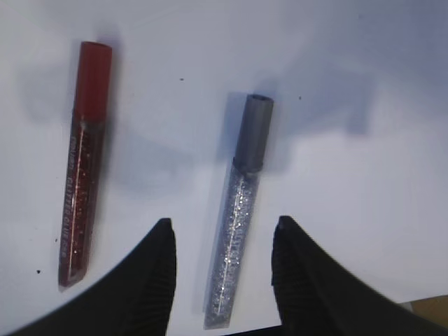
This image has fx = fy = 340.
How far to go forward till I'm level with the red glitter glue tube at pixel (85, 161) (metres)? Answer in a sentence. Along where the gripper points, the separation between its tips and the red glitter glue tube at pixel (85, 161) is 0.05 m.
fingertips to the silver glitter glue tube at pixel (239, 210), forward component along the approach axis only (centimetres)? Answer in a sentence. Ignoring sideways offset, the silver glitter glue tube at pixel (239, 210) is ahead of the fingertips along the tool axis by 4 cm.
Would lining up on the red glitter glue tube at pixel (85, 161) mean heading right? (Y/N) N
